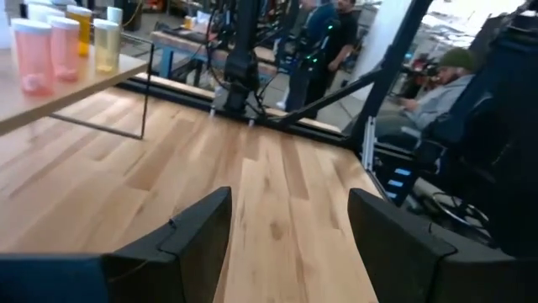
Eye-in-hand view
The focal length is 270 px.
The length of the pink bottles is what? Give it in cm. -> 6.5
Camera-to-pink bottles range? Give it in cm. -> 24.2
